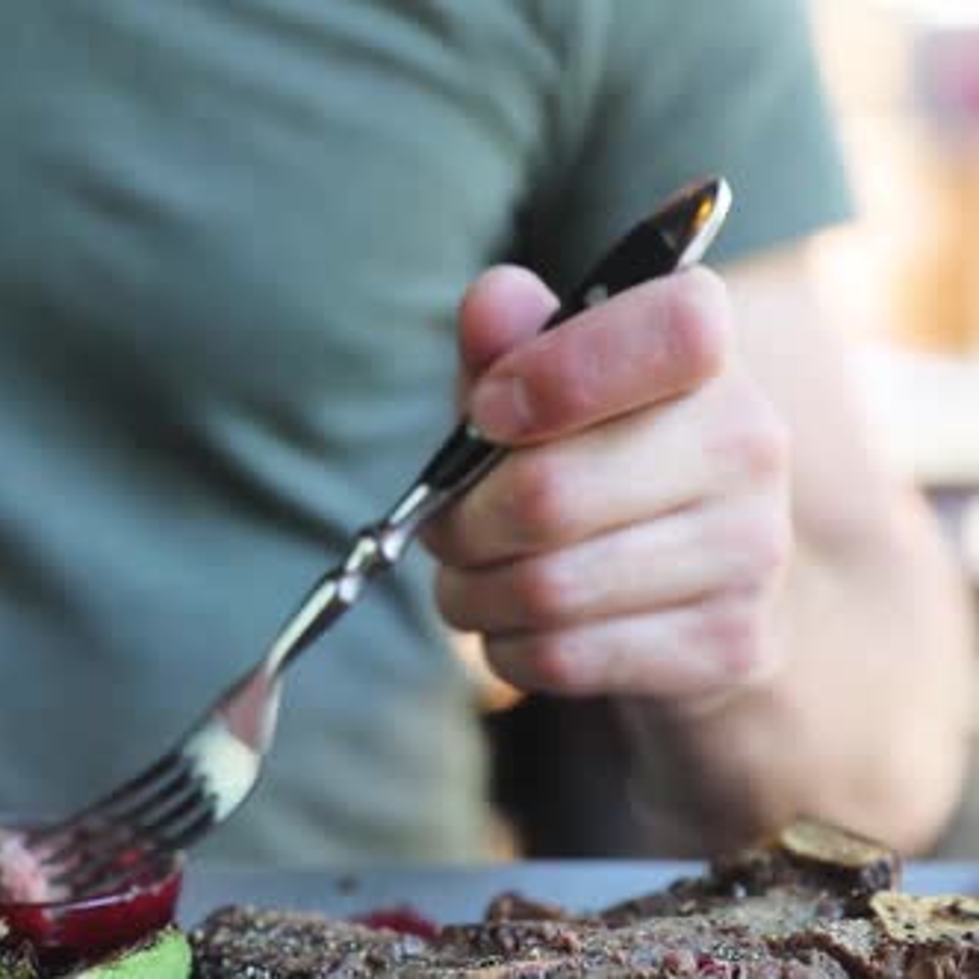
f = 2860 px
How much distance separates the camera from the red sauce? 60 cm
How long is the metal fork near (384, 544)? 22 cm
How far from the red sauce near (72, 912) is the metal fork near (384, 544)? 12 cm
